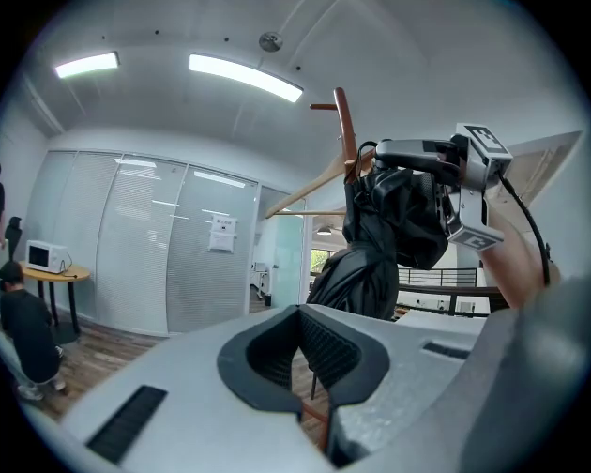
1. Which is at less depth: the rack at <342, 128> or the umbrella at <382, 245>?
the umbrella
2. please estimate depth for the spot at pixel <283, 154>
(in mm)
2473 mm
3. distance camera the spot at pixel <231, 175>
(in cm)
190 cm
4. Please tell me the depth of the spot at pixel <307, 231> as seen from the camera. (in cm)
256 cm
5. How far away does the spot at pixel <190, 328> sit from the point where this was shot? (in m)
1.46 m
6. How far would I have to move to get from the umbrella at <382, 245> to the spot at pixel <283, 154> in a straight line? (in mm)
2830 mm
